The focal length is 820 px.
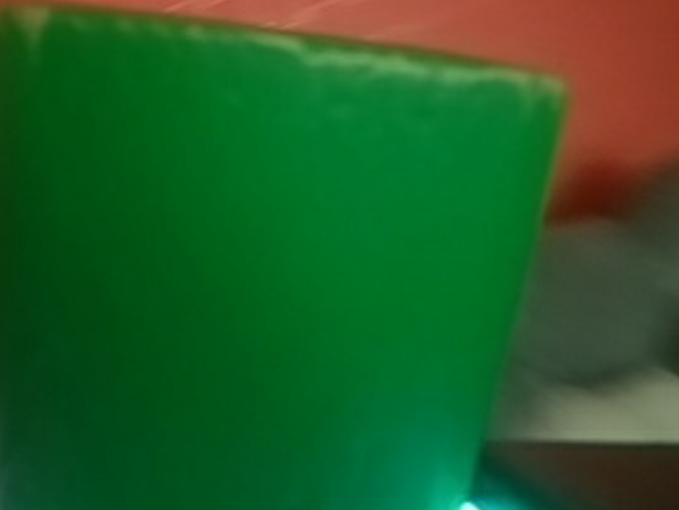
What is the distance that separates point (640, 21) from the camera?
17.6 cm

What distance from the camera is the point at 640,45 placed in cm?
17.6

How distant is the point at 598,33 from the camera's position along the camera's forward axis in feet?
0.567

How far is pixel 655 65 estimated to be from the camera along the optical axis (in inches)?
7.01

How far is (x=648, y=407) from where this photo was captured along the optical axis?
0.142m

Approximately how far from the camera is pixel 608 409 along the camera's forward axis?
5.49 inches
